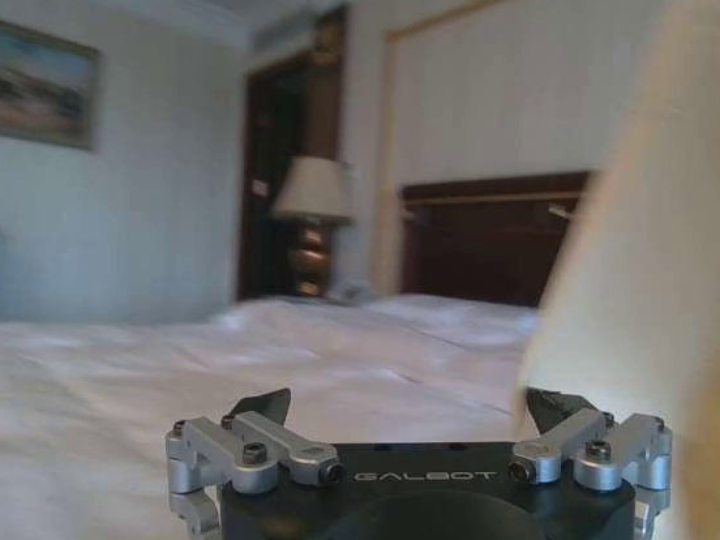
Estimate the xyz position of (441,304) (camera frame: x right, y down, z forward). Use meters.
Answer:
(0.308, 0.130, 1.928)

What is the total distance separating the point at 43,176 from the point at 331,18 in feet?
6.256

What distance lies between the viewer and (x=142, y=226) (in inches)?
135.17

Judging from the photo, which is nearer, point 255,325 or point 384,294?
point 255,325

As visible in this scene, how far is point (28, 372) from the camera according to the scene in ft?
2.978

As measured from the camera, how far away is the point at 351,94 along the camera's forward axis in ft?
9.456

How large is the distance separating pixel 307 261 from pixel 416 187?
704mm

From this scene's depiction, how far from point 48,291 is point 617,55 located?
317.4cm

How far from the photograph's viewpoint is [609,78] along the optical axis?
5.873 ft

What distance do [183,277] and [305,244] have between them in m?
1.302

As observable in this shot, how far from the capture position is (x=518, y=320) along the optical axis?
5.310ft

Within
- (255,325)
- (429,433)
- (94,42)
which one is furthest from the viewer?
(94,42)

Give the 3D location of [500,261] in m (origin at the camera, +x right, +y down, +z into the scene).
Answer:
(0.568, -0.034, 2.061)

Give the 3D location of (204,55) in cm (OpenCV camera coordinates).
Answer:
(-107.5, -148.4, 361.4)

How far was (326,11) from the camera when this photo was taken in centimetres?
303.1

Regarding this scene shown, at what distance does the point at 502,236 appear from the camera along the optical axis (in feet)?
6.753

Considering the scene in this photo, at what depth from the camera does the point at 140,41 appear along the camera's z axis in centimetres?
334.0

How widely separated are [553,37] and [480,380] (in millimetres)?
1613

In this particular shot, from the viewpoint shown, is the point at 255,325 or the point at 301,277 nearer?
the point at 255,325

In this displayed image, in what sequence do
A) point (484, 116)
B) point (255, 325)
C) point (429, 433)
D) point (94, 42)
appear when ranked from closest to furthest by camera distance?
point (429, 433) → point (255, 325) → point (484, 116) → point (94, 42)

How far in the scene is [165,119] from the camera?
3.476 metres

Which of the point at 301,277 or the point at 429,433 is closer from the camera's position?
the point at 429,433

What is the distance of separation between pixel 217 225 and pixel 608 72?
2767 millimetres
